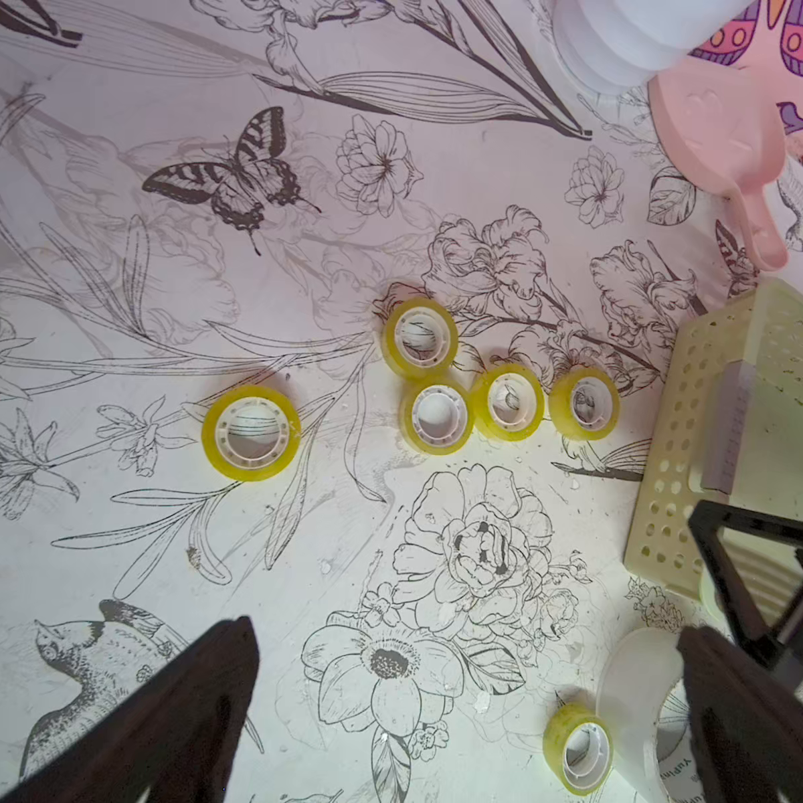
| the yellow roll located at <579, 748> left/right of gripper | right |
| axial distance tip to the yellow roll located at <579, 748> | 10.4 centimeters |
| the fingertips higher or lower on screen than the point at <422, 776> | higher |
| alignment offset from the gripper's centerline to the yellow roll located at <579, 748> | right by 7.5 centimeters, then down by 24.2 centimeters |
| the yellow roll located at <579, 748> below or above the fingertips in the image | below |
